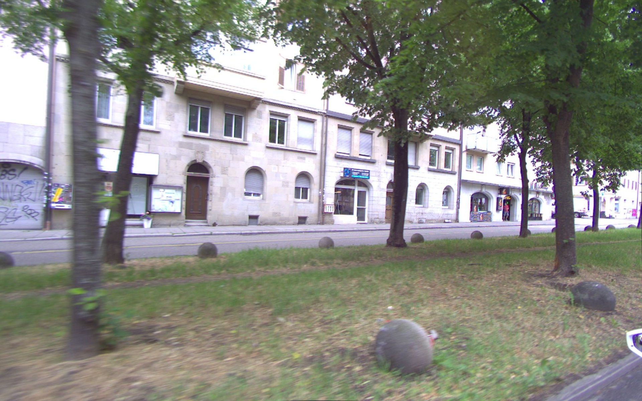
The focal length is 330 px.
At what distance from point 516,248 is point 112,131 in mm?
16894

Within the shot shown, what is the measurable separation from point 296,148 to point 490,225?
14277 millimetres

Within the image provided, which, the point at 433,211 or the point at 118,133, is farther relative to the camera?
the point at 433,211

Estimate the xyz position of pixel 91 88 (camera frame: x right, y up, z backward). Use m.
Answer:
(-1.68, 0.80, -2.39)

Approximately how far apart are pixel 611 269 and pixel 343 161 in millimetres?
16081

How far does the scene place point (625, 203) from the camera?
169 ft

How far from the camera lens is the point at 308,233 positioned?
1497cm

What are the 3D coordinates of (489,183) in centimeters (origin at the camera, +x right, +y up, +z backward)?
(1540, 171, -3055)

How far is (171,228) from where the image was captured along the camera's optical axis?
48.8ft

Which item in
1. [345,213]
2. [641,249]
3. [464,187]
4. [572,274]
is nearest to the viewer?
[572,274]

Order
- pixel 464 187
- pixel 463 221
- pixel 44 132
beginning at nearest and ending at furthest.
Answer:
pixel 44 132 → pixel 463 221 → pixel 464 187

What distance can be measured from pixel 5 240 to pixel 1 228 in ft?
10.8

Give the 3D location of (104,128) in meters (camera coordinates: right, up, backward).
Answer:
(-9.91, 3.25, -14.87)

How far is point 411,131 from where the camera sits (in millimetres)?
10979

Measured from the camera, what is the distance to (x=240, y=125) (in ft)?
60.2

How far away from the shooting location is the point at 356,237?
1427 cm

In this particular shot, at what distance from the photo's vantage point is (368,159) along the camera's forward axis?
74.8ft

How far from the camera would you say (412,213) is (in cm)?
2526

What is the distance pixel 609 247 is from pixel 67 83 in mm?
12616

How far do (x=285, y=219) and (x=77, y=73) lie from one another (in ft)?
57.3

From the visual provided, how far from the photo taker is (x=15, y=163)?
13613 millimetres

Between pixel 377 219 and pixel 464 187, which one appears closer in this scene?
pixel 377 219
